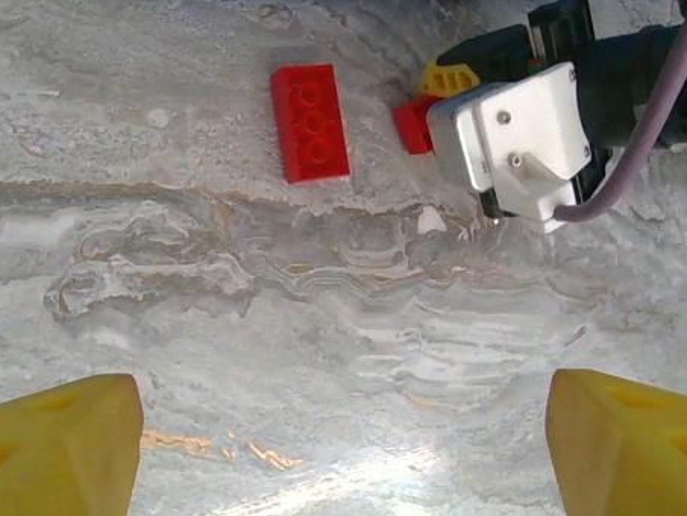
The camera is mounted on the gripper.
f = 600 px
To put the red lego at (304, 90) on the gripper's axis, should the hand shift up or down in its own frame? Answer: Down.
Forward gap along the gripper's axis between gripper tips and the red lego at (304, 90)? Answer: Approximately 25.5 cm.
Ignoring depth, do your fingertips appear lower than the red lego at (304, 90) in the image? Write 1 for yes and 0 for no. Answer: 1.
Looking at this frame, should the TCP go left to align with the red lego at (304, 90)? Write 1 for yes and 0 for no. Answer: 1
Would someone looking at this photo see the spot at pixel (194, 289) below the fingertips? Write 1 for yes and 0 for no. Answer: 0.
